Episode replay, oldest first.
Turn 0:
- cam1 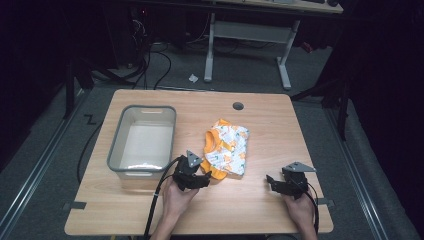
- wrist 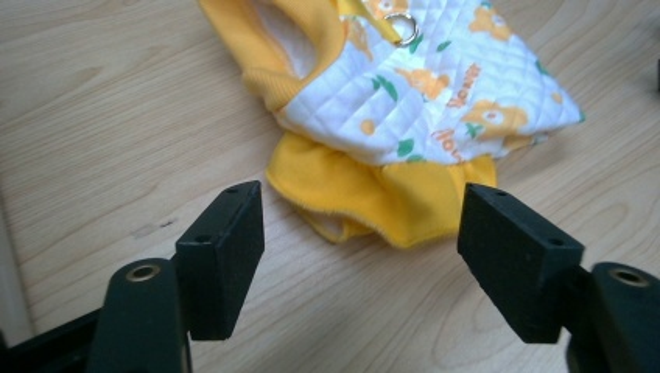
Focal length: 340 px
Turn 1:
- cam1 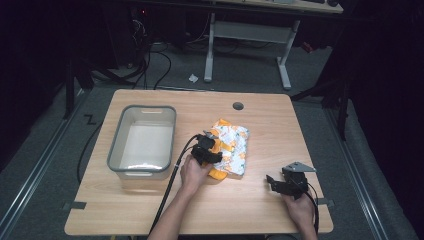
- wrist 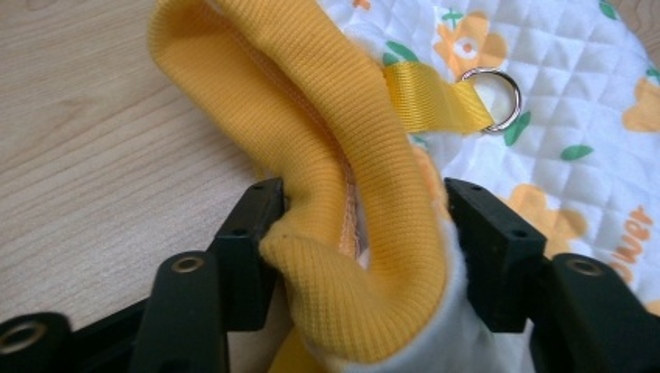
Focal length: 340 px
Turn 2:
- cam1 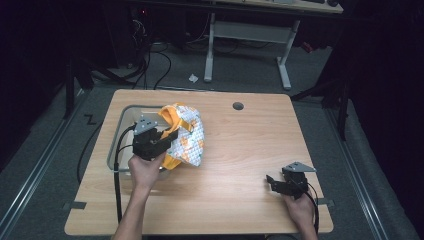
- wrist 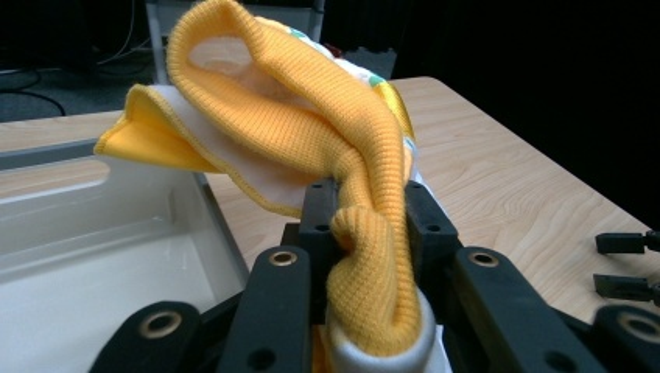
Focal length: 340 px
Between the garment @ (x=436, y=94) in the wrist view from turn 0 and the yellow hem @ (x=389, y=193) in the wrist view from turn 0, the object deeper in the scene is the garment.
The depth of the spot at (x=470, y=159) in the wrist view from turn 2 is 18.6 inches.
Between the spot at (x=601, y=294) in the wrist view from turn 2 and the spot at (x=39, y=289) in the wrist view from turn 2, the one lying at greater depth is the spot at (x=601, y=294) in the wrist view from turn 2.
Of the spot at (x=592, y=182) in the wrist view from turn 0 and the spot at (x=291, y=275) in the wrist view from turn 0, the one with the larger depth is the spot at (x=592, y=182) in the wrist view from turn 0.
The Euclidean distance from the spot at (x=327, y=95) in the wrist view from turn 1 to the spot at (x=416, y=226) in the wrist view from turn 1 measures 1.4 inches.
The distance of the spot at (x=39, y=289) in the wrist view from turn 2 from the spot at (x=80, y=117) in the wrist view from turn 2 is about 8.5 inches.
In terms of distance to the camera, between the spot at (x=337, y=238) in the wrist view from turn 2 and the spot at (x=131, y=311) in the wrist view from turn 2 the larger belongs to the spot at (x=131, y=311) in the wrist view from turn 2.
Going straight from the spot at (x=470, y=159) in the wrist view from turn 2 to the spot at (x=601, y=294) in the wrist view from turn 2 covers 8.5 inches.
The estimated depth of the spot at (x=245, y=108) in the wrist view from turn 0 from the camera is 7.2 inches.
